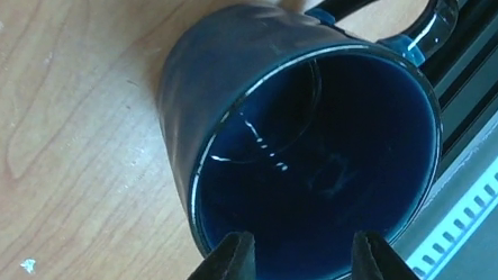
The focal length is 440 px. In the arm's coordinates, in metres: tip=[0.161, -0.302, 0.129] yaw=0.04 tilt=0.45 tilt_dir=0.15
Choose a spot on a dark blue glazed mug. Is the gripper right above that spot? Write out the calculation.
Dark blue glazed mug: pixel (278, 153)
Where the gripper would land: (185, 84)
Error right in the picture ≈ 0.038 m
Error up in the picture ≈ -0.039 m
Picture right, in the arm's axes = (cos(yaw), sin(yaw)) = (cos(0.04), sin(0.04)) = (0.999, 0.040)
Picture up, in the arm's axes = (-sin(yaw), cos(yaw)) = (-0.040, 0.999)
Move = error right * picture right + error up * picture up = 0.038 * (0.999, 0.040) + (-0.039) * (-0.040, 0.999) = (0.040, -0.037) m
Target = tip + move = (0.161, -0.302) + (0.040, -0.037) = (0.201, -0.339) m
Distance to move = sqrt(0.040^2 + (-0.037)^2) = 0.054 m
Lined up (within 0.02 m)? 0.054 >= 0.02, so no
